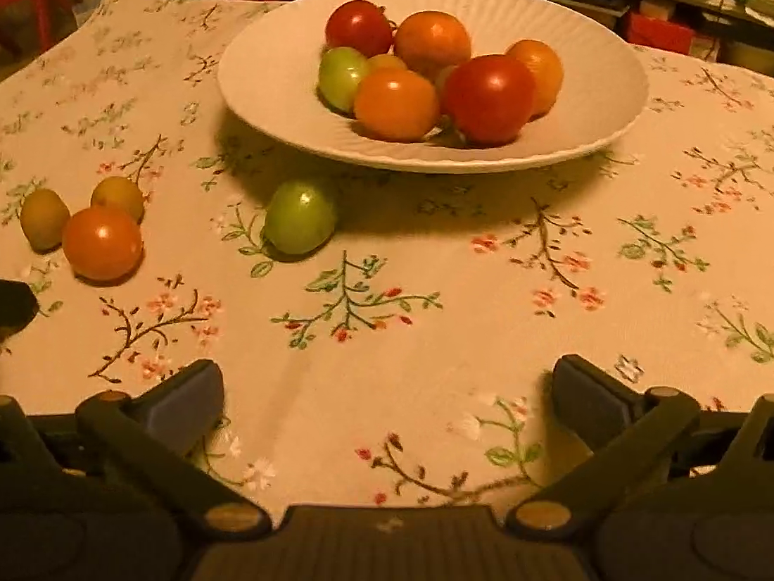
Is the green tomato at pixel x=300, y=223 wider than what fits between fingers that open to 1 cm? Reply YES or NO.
YES.

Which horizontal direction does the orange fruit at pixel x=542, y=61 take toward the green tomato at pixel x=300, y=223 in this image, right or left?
Left.

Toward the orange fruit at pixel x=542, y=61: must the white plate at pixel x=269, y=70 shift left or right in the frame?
Right.

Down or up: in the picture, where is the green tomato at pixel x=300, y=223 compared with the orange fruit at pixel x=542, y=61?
Down.

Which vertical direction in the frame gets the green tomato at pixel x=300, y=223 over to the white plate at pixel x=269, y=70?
Up.

